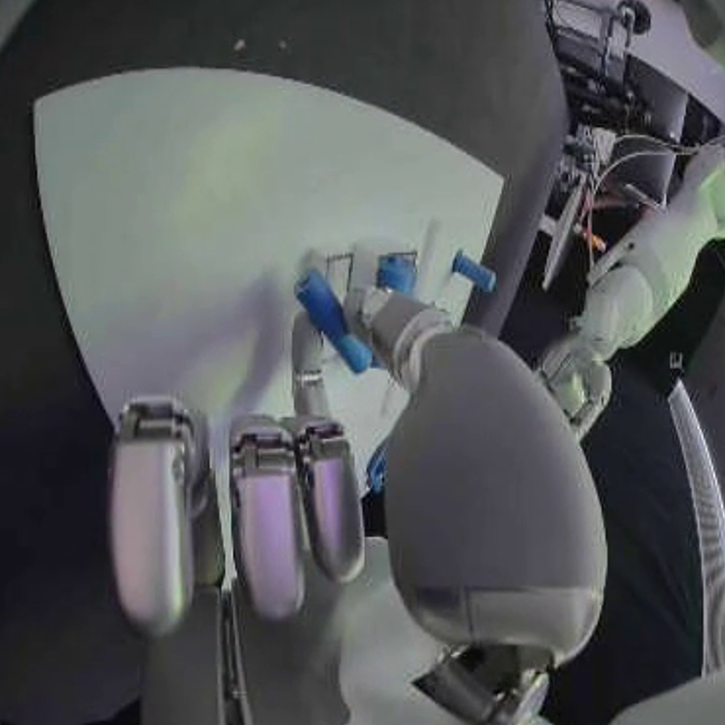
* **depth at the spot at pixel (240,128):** 3.3 in
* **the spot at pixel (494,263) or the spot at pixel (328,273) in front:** The spot at pixel (328,273)
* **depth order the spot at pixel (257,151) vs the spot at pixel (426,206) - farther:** The spot at pixel (426,206)
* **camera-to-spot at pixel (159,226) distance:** 3.0 in
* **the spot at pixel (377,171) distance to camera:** 5.6 in
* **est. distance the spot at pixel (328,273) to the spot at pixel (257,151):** 2.4 in
